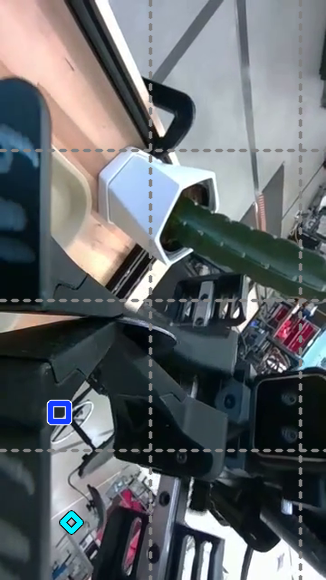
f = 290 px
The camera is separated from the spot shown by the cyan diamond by 376 centimeters.
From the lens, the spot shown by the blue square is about 6 centimeters away.
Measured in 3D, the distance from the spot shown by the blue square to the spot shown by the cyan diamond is 487 centimeters.
